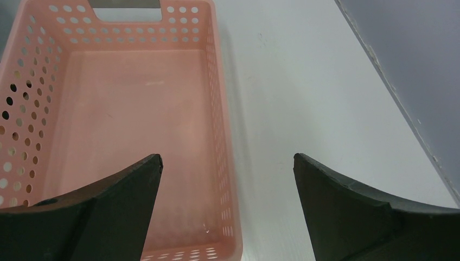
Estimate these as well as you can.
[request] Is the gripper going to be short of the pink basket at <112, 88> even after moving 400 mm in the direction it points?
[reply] no
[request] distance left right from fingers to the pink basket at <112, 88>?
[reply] left 15.4 cm
